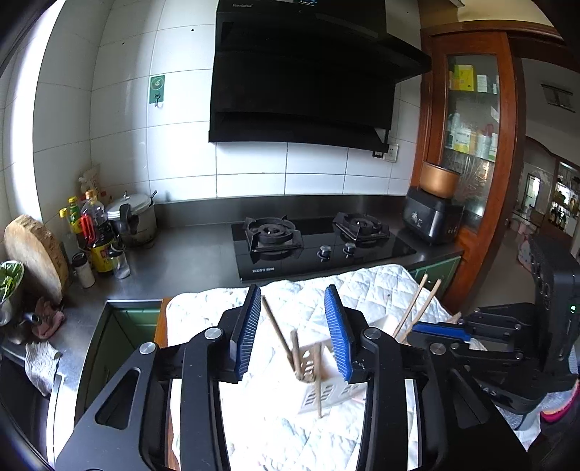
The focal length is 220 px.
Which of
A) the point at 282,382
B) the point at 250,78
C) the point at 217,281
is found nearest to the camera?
the point at 282,382

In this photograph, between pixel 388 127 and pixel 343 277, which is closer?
pixel 343 277

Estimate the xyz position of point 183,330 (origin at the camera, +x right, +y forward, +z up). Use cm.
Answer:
(-24.8, 43.3, -21.9)

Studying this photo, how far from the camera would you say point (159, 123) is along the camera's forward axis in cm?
76.1

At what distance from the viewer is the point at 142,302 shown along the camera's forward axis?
0.518 m

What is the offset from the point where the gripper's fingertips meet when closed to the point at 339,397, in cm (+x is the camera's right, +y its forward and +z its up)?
(7.9, 16.3, -23.7)

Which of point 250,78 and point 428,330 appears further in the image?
point 250,78

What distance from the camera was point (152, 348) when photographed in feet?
0.204

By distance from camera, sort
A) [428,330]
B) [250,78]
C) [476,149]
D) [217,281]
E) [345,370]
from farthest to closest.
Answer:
1. [476,149]
2. [250,78]
3. [217,281]
4. [428,330]
5. [345,370]

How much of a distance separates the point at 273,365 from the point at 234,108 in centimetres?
87.1

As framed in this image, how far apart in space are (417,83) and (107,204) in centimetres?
183.0

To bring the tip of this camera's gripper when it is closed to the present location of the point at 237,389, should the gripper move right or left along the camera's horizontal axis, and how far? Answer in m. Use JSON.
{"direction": "left", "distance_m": 0.099}

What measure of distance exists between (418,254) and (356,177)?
537 mm

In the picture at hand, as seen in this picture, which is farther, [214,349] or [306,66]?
[306,66]

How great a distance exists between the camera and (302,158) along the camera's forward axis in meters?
1.038

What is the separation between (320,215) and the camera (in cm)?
117.3

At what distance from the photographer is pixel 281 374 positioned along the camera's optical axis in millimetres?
368

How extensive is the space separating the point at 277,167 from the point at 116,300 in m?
0.869

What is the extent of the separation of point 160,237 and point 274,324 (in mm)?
822

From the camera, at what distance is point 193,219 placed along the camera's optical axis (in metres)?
0.970

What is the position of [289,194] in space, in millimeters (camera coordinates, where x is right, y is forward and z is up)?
(-16, 1103, 198)

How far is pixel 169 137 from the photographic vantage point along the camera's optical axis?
80.7cm

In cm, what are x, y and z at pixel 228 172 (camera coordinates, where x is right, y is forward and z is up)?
(-29.1, 96.6, 28.3)

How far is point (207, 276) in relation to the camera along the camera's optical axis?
2.162 ft

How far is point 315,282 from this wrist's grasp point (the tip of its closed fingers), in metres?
0.522

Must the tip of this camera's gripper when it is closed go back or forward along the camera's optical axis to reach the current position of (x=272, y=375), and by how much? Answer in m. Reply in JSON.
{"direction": "forward", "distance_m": 0.233}

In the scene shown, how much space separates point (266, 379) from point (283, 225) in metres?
0.643
